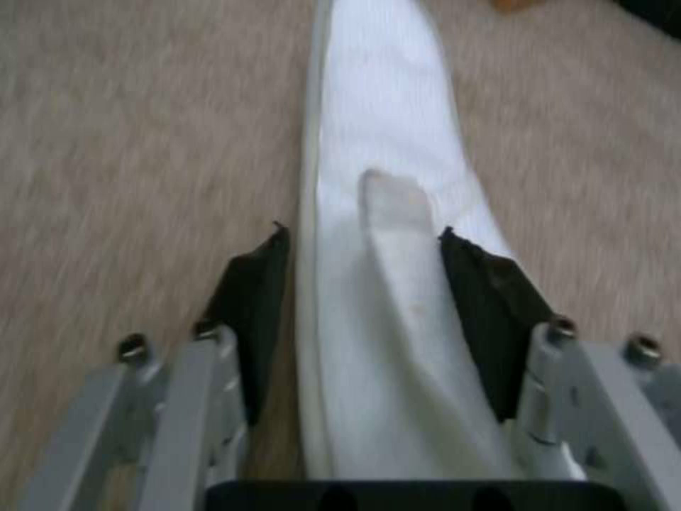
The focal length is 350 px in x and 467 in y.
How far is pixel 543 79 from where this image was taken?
1.063 ft

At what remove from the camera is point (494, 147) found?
227 millimetres

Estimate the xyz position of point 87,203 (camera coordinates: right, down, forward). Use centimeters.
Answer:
(-9.2, -1.4, 12.5)

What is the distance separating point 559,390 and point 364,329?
60 mm

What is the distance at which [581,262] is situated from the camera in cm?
18.2

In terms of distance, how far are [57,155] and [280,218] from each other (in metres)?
0.09

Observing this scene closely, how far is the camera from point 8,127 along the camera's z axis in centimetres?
13.4

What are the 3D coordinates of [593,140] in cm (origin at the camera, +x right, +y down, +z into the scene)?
(20.3, -6.9, 27.5)

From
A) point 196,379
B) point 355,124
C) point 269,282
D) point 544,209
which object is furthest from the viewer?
point 544,209

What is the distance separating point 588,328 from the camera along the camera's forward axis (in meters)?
0.16

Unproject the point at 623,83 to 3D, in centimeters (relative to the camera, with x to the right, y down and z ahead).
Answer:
(31.4, -14.3, 38.0)

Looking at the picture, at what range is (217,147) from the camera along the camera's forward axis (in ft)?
0.52

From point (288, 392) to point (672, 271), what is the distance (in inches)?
9.10

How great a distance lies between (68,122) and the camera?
14.4 cm

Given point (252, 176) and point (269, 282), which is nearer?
point (269, 282)

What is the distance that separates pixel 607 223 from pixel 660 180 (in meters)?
0.10

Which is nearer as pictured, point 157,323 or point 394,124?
point 157,323

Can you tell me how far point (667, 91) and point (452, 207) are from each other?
1.390ft

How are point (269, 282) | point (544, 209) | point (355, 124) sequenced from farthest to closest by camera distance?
1. point (544, 209)
2. point (355, 124)
3. point (269, 282)

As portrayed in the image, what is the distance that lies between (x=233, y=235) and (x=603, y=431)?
11.9cm

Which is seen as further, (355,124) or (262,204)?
(355,124)

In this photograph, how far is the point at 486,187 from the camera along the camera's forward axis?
0.20 metres

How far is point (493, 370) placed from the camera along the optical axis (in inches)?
3.76
